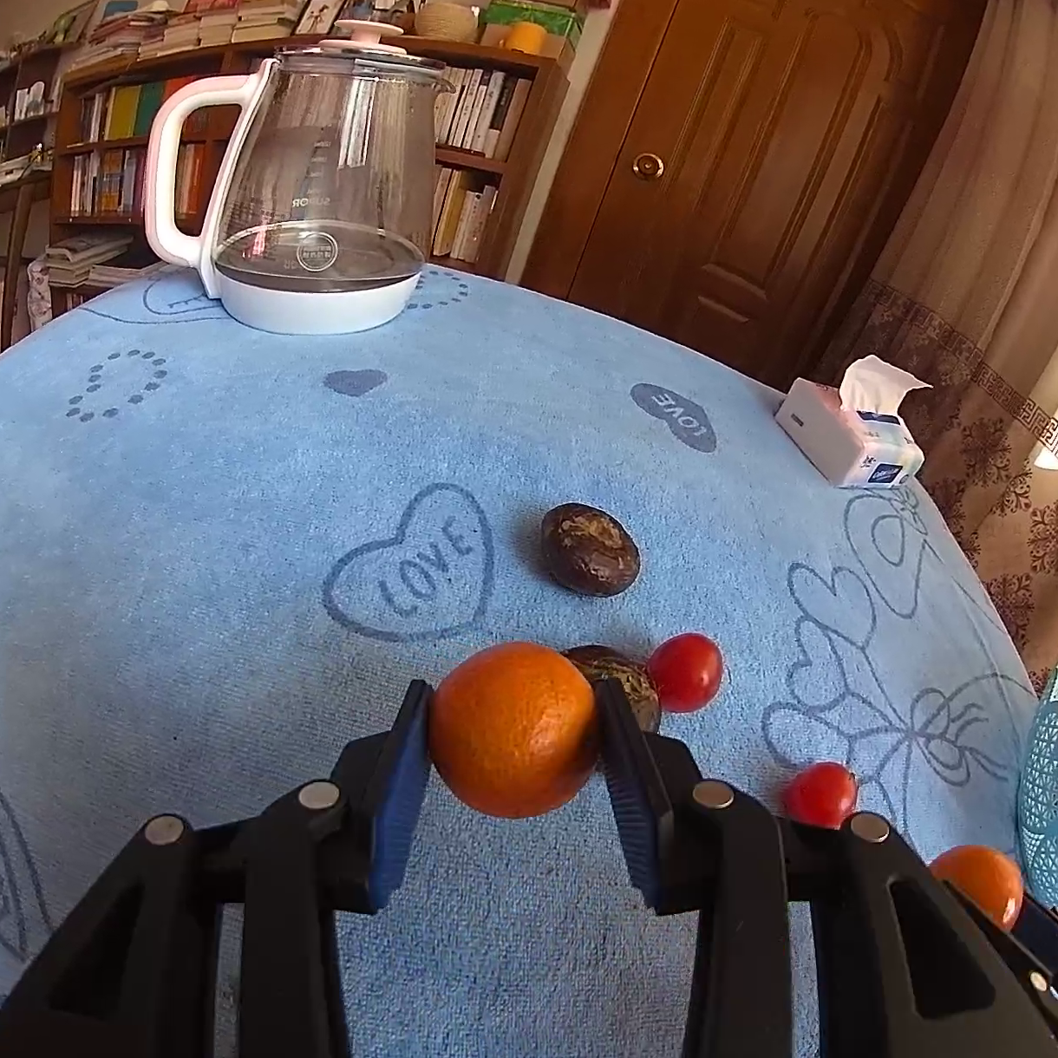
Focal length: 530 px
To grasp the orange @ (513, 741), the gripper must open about 34 mm.
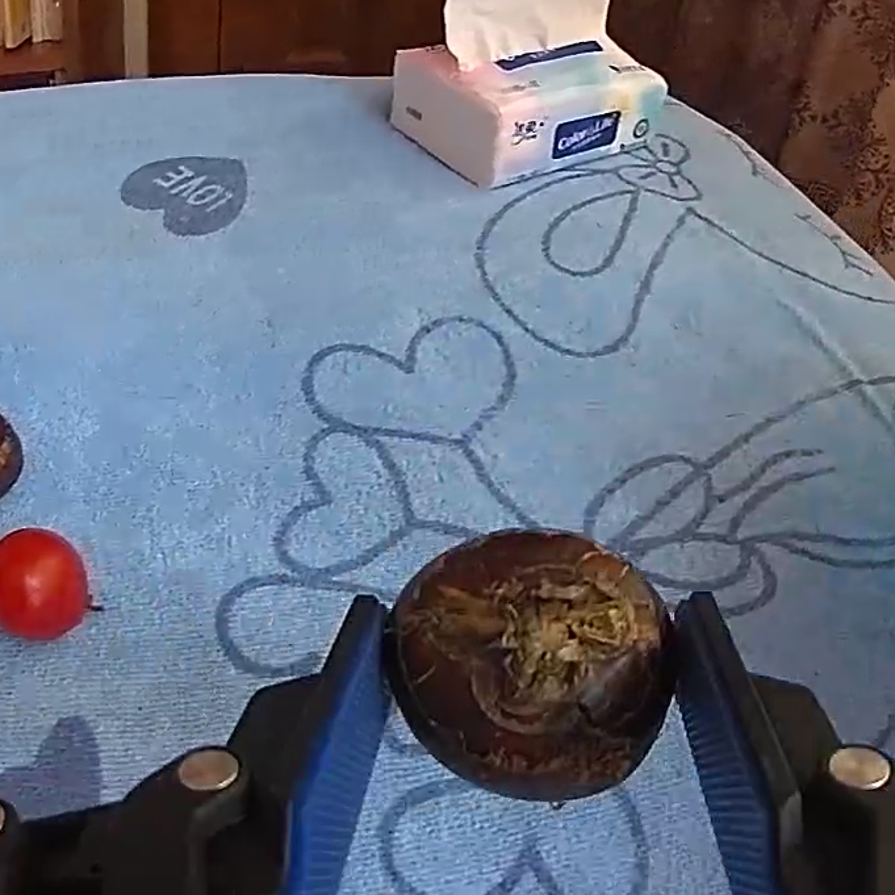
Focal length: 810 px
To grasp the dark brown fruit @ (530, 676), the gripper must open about 38 mm.
